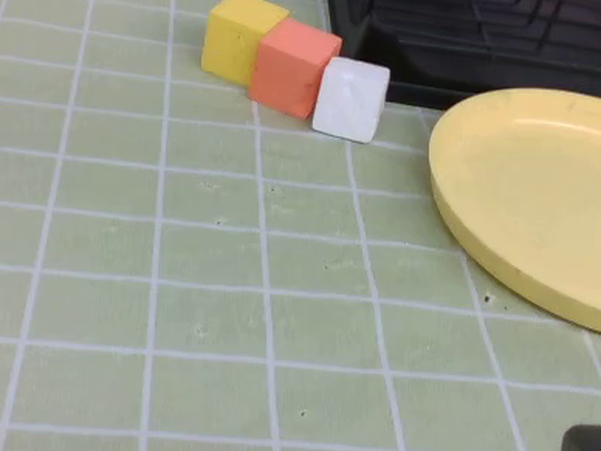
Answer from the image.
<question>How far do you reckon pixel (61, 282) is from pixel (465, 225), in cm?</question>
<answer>about 18.4 cm</answer>
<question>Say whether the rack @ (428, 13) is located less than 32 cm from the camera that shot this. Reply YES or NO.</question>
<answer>NO</answer>
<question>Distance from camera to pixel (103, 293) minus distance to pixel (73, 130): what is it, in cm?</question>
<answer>about -8.0 cm</answer>
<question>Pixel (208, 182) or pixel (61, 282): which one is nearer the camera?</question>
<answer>pixel (61, 282)</answer>
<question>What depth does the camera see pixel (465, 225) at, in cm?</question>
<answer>about 43.5 cm</answer>
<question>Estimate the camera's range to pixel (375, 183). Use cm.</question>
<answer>about 47.2 cm</answer>
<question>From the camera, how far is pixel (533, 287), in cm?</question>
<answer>about 41.9 cm</answer>
